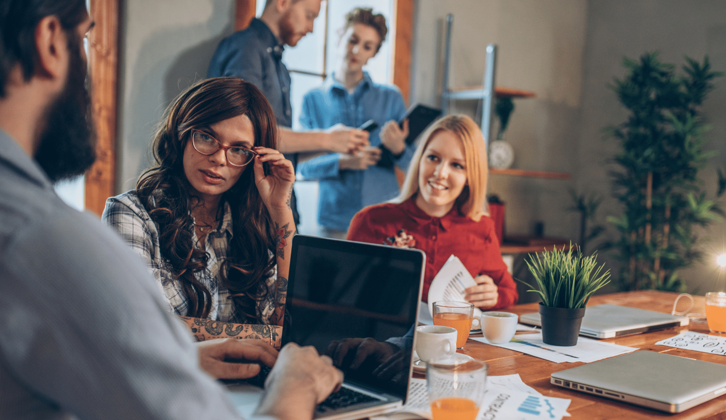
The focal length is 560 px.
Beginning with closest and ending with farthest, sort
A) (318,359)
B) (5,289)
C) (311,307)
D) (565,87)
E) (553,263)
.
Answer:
(5,289)
(318,359)
(311,307)
(553,263)
(565,87)

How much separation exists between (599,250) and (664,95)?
51.9 inches

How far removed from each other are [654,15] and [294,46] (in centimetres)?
304

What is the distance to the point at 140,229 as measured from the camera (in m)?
1.20

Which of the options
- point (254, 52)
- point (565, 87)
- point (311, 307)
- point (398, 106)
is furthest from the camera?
point (565, 87)

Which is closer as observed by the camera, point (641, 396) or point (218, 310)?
point (641, 396)

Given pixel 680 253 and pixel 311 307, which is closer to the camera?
pixel 311 307

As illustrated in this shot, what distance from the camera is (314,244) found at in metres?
1.00

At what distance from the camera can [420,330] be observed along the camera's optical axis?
108 cm

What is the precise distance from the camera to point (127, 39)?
2370 mm

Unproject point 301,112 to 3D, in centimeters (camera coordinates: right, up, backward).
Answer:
(-31, 49, -281)

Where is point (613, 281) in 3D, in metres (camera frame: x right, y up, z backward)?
(1.92, -0.55, -4.30)

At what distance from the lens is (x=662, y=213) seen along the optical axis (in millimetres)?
3826

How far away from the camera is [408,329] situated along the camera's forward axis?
83 cm

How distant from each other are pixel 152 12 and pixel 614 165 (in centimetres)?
353

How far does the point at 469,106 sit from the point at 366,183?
4.90 ft

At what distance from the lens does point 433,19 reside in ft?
11.6

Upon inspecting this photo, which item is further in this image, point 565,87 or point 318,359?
point 565,87

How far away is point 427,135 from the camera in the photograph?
6.64 feet

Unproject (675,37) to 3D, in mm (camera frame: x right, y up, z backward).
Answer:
(2271, 1258, -4083)

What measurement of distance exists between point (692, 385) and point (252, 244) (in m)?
0.95

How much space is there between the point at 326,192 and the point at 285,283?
142 cm

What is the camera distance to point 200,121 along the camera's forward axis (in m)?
1.31
